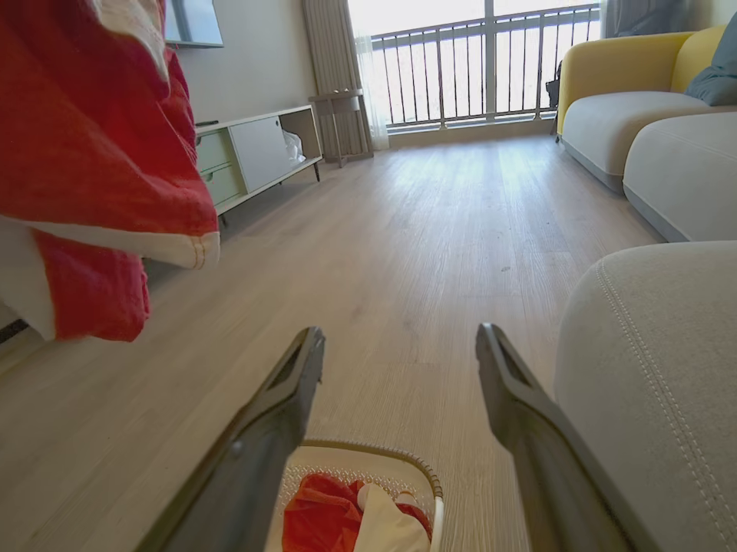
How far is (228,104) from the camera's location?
2.185 m

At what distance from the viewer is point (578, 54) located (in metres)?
2.097

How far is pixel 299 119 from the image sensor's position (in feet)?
7.837

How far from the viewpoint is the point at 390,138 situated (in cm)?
339.6

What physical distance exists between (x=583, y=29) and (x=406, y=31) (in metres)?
1.384

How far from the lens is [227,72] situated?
2194mm

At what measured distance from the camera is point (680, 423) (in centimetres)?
25.4

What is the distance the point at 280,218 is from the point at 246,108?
0.845 m

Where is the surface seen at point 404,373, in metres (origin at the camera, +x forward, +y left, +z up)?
(0.828, -0.079, -0.215)

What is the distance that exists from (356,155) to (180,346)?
2.475 meters

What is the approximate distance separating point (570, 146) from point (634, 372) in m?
2.174

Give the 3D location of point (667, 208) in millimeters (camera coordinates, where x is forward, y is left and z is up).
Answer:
(1038, -879, 198)

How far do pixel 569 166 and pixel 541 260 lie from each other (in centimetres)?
114.5

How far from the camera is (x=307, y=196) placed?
2.324 m

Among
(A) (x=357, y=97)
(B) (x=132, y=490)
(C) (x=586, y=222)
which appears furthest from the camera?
(A) (x=357, y=97)

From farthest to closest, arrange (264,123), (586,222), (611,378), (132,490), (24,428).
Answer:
(264,123), (586,222), (24,428), (132,490), (611,378)

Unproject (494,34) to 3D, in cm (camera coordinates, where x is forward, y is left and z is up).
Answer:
(293.1, -100.6, 194.0)

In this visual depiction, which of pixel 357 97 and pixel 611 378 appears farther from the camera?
pixel 357 97

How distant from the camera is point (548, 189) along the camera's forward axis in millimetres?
1735

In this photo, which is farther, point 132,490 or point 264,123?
point 264,123

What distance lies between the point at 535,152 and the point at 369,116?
1363 mm

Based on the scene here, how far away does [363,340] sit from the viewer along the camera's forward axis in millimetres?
960
